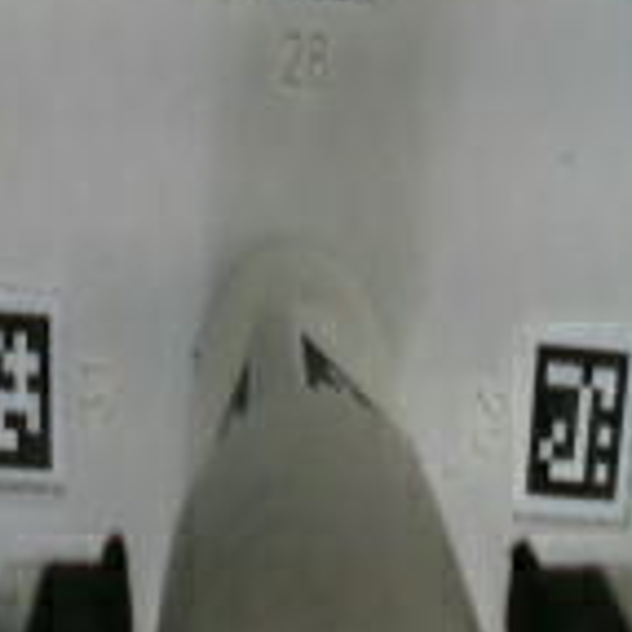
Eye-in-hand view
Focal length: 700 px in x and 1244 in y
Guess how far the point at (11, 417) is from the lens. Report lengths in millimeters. 148 mm
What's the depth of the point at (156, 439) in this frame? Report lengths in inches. 6.0 in
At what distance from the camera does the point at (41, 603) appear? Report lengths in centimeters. 7.7 cm
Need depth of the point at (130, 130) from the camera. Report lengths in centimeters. 14.0 cm
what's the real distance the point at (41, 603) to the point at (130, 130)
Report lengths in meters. 0.075 m
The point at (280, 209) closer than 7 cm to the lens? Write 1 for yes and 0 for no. 0
